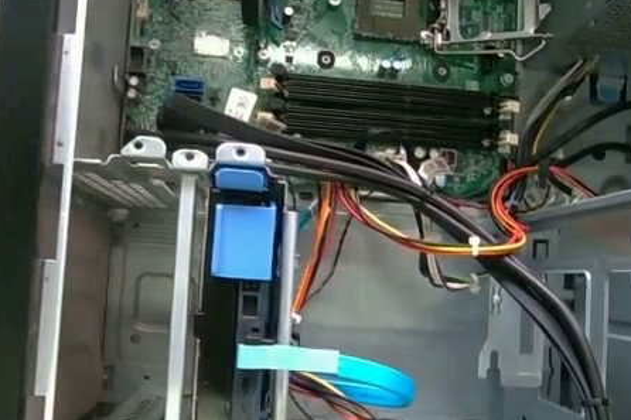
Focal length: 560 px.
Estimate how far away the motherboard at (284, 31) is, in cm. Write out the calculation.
True size ≈ 23.5 cm
Edges: (132, 18), (513, 52)
Size in the image = √((513 − 132)² + (52 − 18)²) = 383 px
Distance from the camera = focal length × true size ÷ size in the image = 560 × 23.5 ÷ 383 = 34.4 cm
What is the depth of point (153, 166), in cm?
21.5
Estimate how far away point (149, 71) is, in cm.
33.8
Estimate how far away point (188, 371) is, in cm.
20.3
